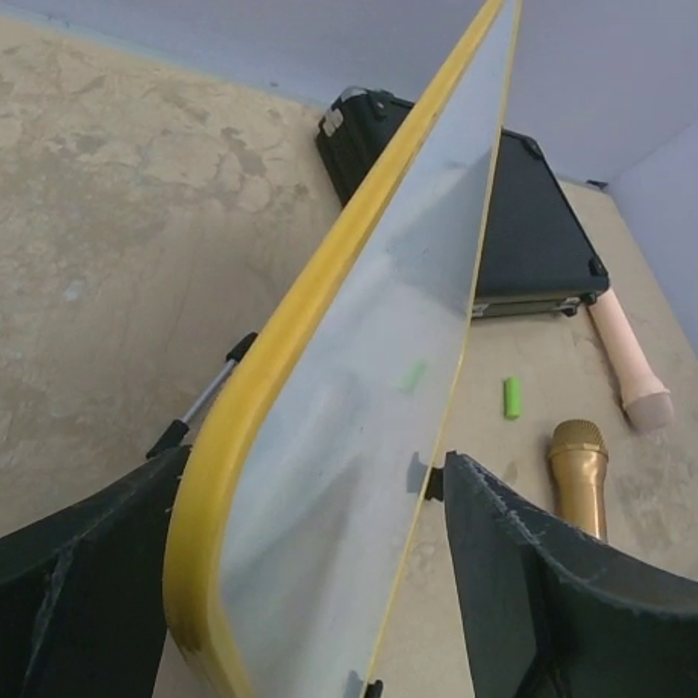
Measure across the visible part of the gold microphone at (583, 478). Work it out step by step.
Physical size ≈ 3.9 cm
Edge pixels: (554, 478), (602, 479)
Apparent size = √((602 - 554)² + (479 - 478)²) = 48 px
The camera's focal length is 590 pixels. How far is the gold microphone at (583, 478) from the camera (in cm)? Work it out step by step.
Depth = focal length · physical size / apparent size = 590 · 3.9 / 48 = 47.9 cm
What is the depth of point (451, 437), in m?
0.47
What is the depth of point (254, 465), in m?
0.09
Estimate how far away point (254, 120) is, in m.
0.49
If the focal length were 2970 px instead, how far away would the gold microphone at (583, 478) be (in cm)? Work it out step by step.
Depth = focal length · physical size / apparent size = 2970 · 3.9 / 48 = 241.3 cm
